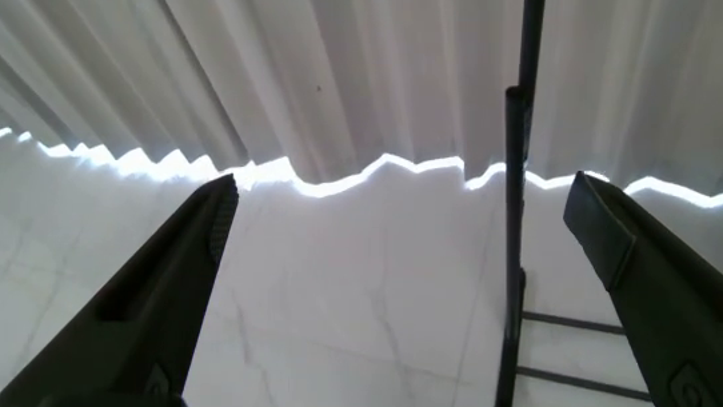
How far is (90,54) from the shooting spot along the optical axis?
1.36 metres

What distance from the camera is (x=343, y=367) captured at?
3.678ft

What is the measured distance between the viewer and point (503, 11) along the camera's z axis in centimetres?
99.0

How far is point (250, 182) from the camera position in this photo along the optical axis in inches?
62.24

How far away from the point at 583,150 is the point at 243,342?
111.3 cm

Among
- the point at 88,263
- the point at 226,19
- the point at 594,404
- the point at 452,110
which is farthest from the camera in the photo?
the point at 88,263

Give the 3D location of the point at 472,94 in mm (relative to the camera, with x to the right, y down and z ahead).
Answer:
(304, -298, 1174)

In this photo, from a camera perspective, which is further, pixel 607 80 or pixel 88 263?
pixel 88 263

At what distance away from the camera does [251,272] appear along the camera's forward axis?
1.37 meters

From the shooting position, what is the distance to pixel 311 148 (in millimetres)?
1405

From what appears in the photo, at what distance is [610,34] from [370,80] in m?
0.61

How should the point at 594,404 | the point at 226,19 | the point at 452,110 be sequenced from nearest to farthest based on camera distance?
the point at 594,404 → the point at 226,19 → the point at 452,110

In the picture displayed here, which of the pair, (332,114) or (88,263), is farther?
(88,263)

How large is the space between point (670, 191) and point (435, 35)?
31.54 inches

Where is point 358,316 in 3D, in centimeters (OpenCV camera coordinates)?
(-0.8, 31.3, 120.1)

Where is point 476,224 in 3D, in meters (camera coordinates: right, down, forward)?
(0.347, 0.064, 1.297)

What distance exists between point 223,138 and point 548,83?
102.8cm

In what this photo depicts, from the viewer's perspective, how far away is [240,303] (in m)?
1.31

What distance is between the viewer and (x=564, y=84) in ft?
3.53

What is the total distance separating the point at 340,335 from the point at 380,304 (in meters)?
0.14

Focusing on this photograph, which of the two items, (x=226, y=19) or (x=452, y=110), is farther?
(x=452, y=110)

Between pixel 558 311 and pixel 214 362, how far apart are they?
0.93 meters

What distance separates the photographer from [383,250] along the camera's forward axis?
1.31 metres
